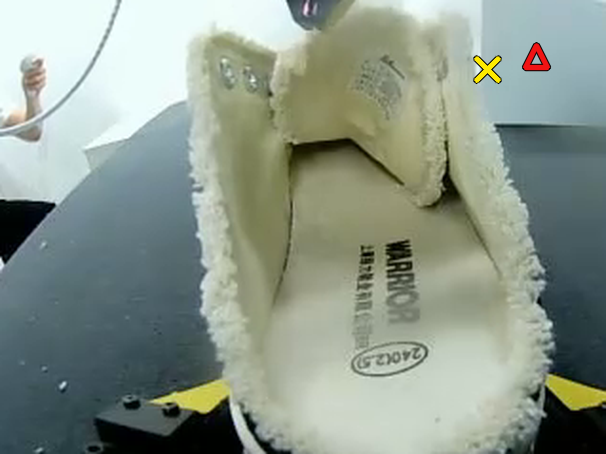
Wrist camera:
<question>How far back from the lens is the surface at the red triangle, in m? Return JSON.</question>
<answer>{"result_m": 0.303}</answer>
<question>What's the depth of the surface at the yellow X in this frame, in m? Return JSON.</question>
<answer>{"result_m": 0.317}</answer>
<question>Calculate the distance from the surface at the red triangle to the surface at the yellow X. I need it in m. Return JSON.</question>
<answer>{"result_m": 0.054}</answer>
